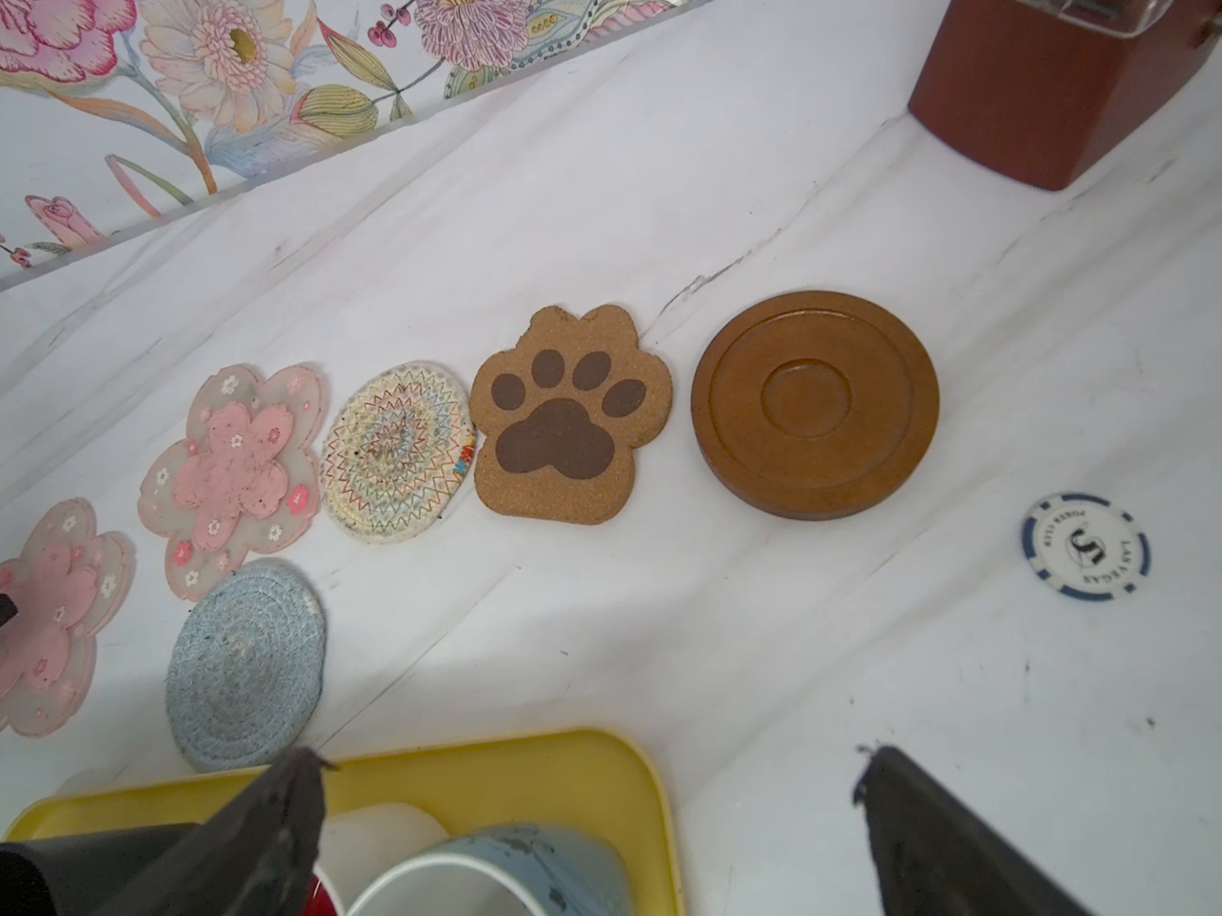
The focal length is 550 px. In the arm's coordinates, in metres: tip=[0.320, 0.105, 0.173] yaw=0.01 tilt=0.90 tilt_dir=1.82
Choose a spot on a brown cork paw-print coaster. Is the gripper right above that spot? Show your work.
Brown cork paw-print coaster: at (571, 398)
Going straight down, the gripper lands at: (692, 738)
Error right in the picture ≈ -0.051 m
Error up in the picture ≈ 0.160 m
Picture right, in the arm's axes = (cos(yaw), sin(yaw)) = (cos(0.01), sin(0.01)) = (1.000, 0.010)
Picture up, in the arm's axes = (-sin(yaw), cos(yaw)) = (-0.010, 1.000)
Move = error right × picture right + error up × picture up = -0.051 × (1.000, 0.010) + 0.160 × (-0.010, 1.000) = (-0.053, 0.159) m
Target = tip + move = (0.320, 0.105) + (-0.053, 0.159) = (0.267, 0.264) m
Distance to move = √((-0.053)² + 0.159²) = 0.168 m
Lined up (within 0.02 m)? 0.168 ≥ 0.02, so no
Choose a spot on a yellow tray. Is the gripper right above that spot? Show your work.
Yellow tray: at (582, 781)
Going straight down, the gripper lands at: (692, 738)
Error right in the picture ≈ -0.048 m
Error up in the picture ≈ -0.016 m
Picture right, in the arm's axes = (cos(yaw), sin(yaw)) = (cos(0.01), sin(0.01)) = (1.000, 0.010)
Picture up, in the arm's axes = (-sin(yaw), cos(yaw)) = (-0.010, 1.000)
Move = error right × picture right + error up × picture up = -0.048 × (1.000, 0.010) + (-0.016) × (-0.010, 1.000) = (-0.048, -0.016) m
Target = tip + move = (0.320, 0.105) + (-0.048, -0.016) = (0.272, 0.089) m
Distance to move = √((-0.048)² + (-0.016)²) = 0.051 m
Lined up (within 0.02 m)? 0.051 ≥ 0.02, so no
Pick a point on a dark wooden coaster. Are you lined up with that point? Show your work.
Dark wooden coaster: at (817, 391)
Going straight down, the gripper lands at: (692, 738)
Error right in the picture ≈ 0.072 m
Error up in the picture ≈ 0.141 m
Picture right, in the arm's axes = (cos(yaw), sin(yaw)) = (cos(0.01), sin(0.01)) = (1.000, 0.010)
Picture up, in the arm's axes = (-sin(yaw), cos(yaw)) = (-0.010, 1.000)
Move = error right × picture right + error up × picture up = 0.072 × (1.000, 0.010) + 0.141 × (-0.010, 1.000) = (0.071, 0.142) m
Target = tip + move = (0.320, 0.105) + (0.071, 0.142) = (0.391, 0.247) m
Distance to move = √(0.071² + 0.142²) = 0.159 m
Lined up (within 0.02 m)? 0.159 ≥ 0.02, so no
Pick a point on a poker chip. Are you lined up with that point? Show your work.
Poker chip: at (1085, 544)
Going straight down, the gripper lands at: (692, 738)
Error right in the picture ≈ 0.161 m
Error up in the picture ≈ 0.064 m
Picture right, in the arm's axes = (cos(yaw), sin(yaw)) = (cos(0.01), sin(0.01)) = (1.000, 0.010)
Picture up, in the arm's axes = (-sin(yaw), cos(yaw)) = (-0.010, 1.000)
Move = error right × picture right + error up × picture up = 0.161 × (1.000, 0.010) + 0.064 × (-0.010, 1.000) = (0.160, 0.066) m
Target = tip + move = (0.320, 0.105) + (0.160, 0.066) = (0.480, 0.171) m
Distance to move = √(0.160² + 0.066²) = 0.173 m
Lined up (within 0.02 m)? 0.173 ≥ 0.02, so no
